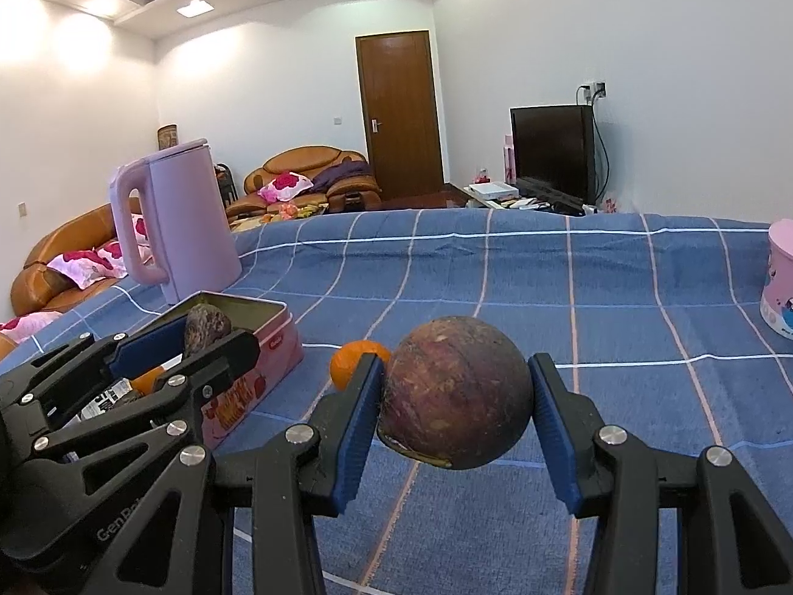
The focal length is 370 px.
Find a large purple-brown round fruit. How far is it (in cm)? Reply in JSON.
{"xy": [456, 404], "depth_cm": 9.2}
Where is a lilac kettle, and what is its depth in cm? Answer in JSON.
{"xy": [190, 237], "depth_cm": 41.3}
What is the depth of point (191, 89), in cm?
326.5
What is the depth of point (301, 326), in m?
0.35
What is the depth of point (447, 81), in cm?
381.1
